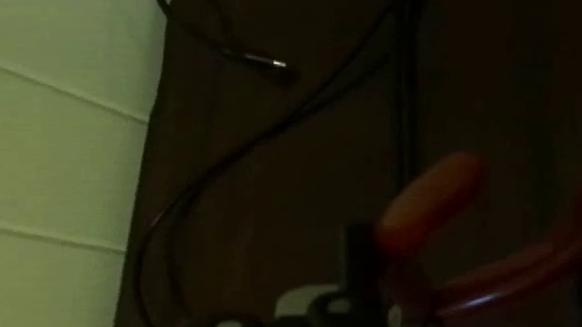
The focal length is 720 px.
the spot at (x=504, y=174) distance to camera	29 centimetres
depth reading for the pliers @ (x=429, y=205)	15 centimetres
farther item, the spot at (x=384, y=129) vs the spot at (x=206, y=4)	the spot at (x=206, y=4)
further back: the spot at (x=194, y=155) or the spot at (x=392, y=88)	the spot at (x=194, y=155)
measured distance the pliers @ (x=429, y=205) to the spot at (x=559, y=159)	15 centimetres
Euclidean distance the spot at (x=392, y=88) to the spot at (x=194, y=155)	13 centimetres
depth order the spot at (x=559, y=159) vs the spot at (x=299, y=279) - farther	the spot at (x=299, y=279)
